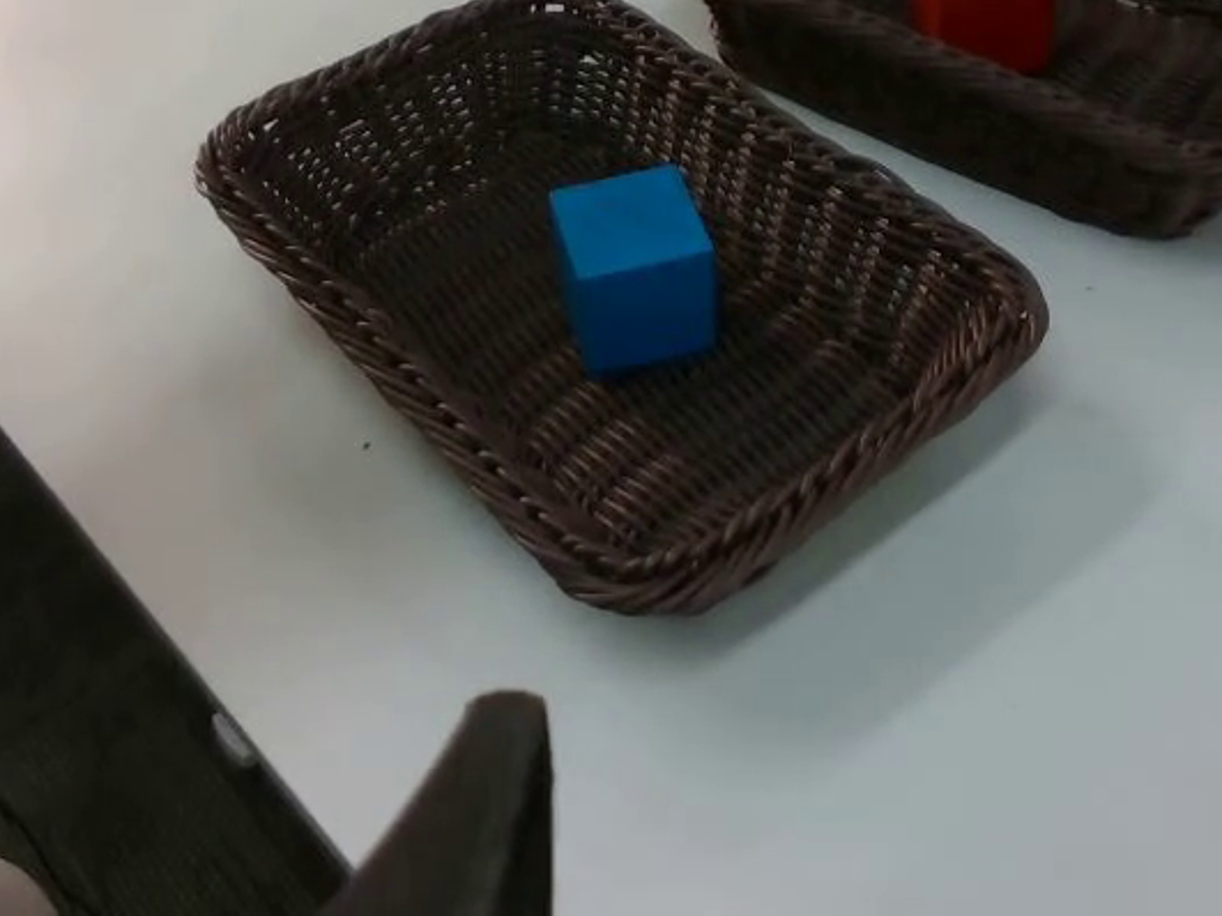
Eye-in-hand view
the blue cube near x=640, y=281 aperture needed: 5.3 centimeters
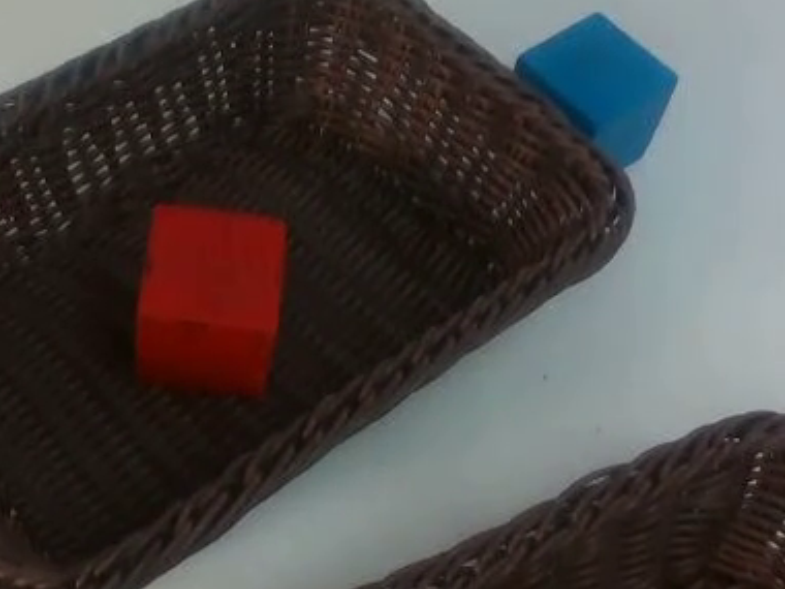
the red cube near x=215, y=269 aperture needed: 4.8 centimeters
